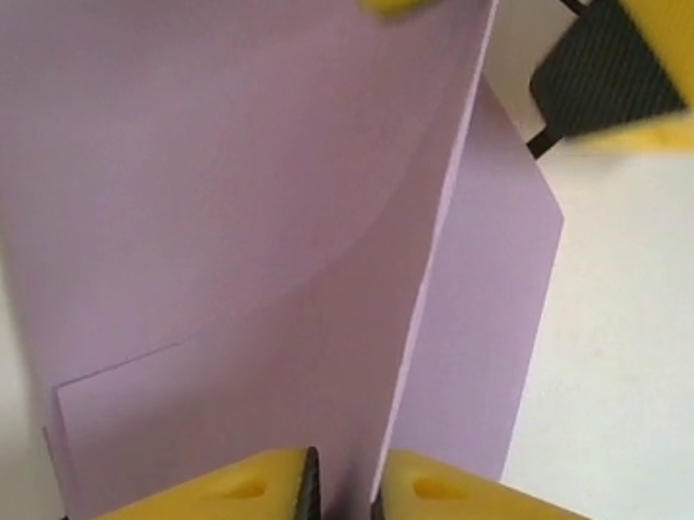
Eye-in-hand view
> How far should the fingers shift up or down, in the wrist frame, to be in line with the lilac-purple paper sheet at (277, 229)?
up 0.3 inches
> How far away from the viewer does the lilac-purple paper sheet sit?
about 5.4 inches
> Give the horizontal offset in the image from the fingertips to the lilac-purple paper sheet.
left 0.4 inches
